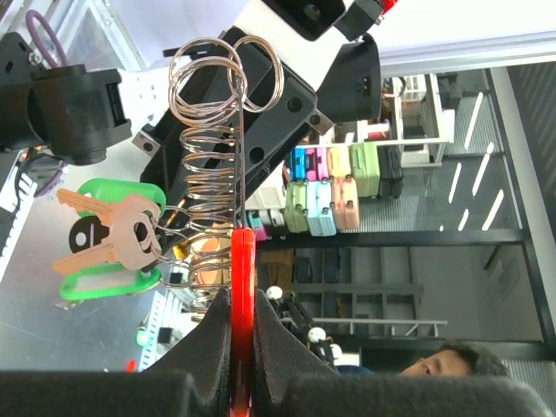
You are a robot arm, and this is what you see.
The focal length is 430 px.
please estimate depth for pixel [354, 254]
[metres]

4.36

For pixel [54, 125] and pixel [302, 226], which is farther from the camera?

pixel [302, 226]

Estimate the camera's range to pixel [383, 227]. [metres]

4.04

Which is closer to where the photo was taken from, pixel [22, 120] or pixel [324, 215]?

pixel [22, 120]

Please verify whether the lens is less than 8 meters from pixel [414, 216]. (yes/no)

yes

